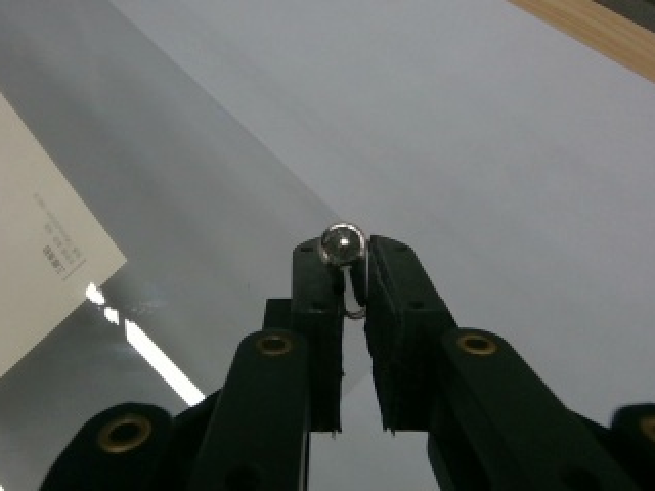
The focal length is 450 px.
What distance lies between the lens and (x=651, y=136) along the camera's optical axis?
0.897 feet

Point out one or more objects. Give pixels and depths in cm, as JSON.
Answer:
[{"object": "sheet", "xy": [187, 205], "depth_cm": 23.6}]

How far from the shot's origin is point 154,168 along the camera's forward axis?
0.244m

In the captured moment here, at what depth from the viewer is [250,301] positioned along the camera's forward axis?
0.217 m

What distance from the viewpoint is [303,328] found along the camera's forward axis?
0.078 metres

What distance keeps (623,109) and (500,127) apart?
82 millimetres

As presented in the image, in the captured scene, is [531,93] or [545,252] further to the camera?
[531,93]

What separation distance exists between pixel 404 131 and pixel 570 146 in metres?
0.098

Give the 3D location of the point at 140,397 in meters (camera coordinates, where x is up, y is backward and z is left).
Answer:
(-0.069, -0.197, 0.084)

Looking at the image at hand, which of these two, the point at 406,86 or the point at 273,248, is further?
the point at 406,86

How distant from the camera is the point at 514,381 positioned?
0.063 m

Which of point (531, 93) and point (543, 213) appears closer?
point (543, 213)

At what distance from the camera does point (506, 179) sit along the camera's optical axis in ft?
0.836

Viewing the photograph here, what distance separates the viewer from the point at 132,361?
0.666 feet

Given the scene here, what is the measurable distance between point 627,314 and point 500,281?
64mm

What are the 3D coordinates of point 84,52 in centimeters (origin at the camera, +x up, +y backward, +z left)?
(12.3, -27.5, 15.4)

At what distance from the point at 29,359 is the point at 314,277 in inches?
7.15

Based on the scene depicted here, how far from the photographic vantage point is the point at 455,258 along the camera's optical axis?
0.233 metres
